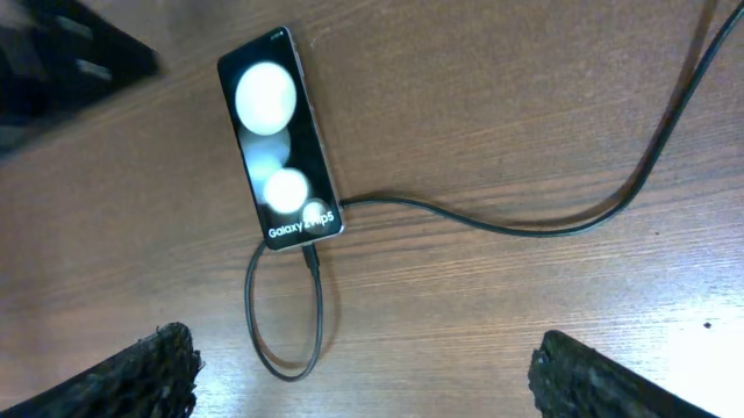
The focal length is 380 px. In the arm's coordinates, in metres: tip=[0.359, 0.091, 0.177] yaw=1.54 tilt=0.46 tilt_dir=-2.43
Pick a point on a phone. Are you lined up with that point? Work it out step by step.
Phone: pixel (262, 77)
Spot straight below the gripper: (453, 234)
Offset right in the image ≈ -0.149 m
Offset up in the image ≈ 0.118 m
Image right, in the arm's axes = (cos(yaw), sin(yaw)) = (cos(1.54), sin(1.54)) = (0.031, 1.000)
Image up, in the arm's axes = (-sin(yaw), cos(yaw)) = (-1.000, 0.031)
Move = offset right * image right + offset up * image up = -0.149 * (0.031, 1.000) + 0.118 * (-1.000, 0.031) = (-0.123, -0.145) m
New position = tip + move = (0.359, 0.091) + (-0.123, -0.145) = (0.236, -0.054) m
Distance to move = sqrt((-0.123)^2 + (-0.145)^2) = 0.190 m
Lined up (within 0.02 m)? 0.190 >= 0.02, so no
